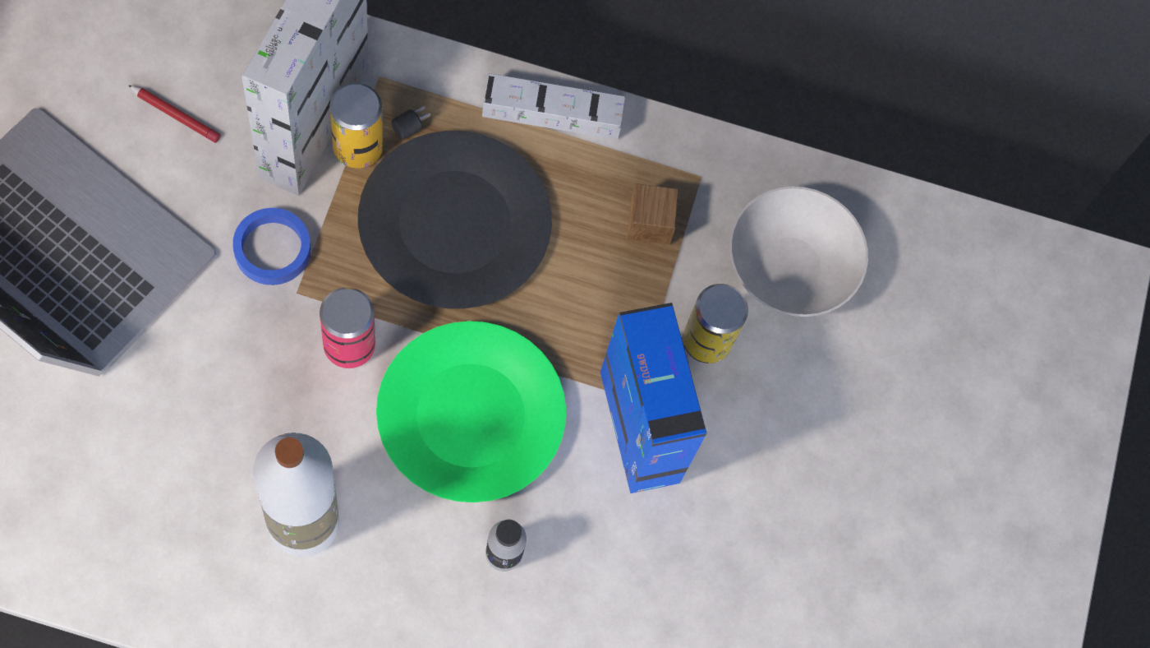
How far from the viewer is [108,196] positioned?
2.375 metres

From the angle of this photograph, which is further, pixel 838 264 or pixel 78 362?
pixel 838 264

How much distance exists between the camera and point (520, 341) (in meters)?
2.344

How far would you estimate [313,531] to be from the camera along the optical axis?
2.145m

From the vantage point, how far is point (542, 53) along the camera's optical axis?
9.979ft

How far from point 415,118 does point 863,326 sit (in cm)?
65.1

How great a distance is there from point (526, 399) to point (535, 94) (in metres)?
0.414

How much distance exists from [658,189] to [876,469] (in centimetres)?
45.6

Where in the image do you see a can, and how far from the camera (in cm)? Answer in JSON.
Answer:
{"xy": [347, 327], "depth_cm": 222.6}

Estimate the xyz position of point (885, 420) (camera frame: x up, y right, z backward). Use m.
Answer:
(-0.124, 0.401, -2.377)

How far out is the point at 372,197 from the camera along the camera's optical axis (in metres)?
2.404

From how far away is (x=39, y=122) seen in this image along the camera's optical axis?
240.2 cm

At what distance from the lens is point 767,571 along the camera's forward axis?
2.294 m

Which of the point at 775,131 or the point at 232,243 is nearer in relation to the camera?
the point at 232,243

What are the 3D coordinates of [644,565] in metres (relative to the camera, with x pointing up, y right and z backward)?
(-0.299, 0.086, -2.283)

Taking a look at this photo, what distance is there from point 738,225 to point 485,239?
1.082 feet

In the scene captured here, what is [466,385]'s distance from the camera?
2337 mm

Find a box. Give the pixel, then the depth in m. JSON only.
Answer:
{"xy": [301, 84], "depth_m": 2.190}
